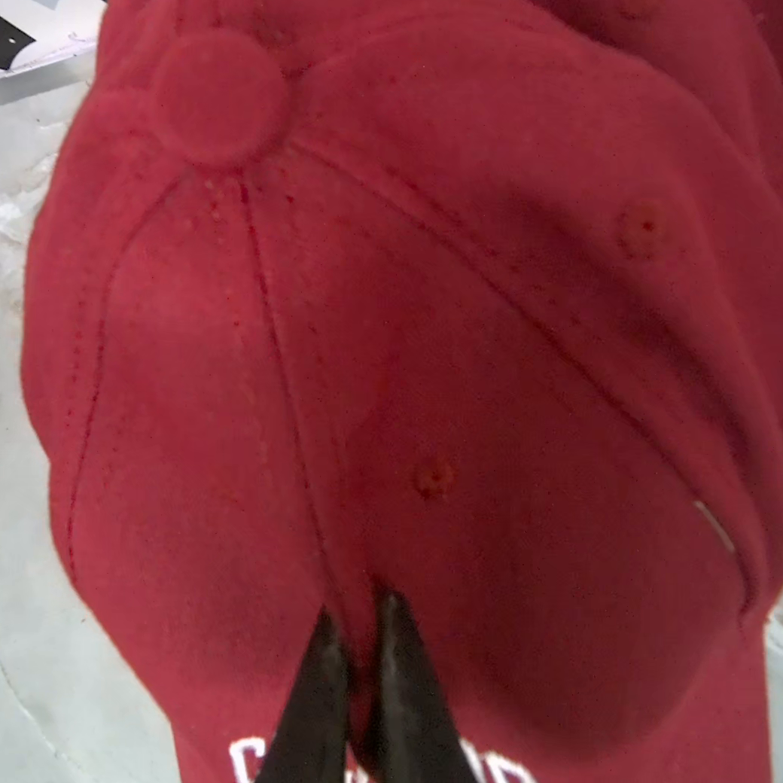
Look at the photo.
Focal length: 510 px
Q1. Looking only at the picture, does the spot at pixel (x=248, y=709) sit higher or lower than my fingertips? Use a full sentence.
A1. In the picture, the spot at pixel (x=248, y=709) appears lower than the fingertips.

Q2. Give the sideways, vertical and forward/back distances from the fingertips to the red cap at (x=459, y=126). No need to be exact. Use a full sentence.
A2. Measured from the fingertips in the gripper frame, the red cap at (x=459, y=126) lies 0.01 metres to the right, 0.08 metres up and 0.02 metres forward.

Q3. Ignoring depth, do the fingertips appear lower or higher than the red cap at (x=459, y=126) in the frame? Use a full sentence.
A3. The fingertips are lower in the frame.

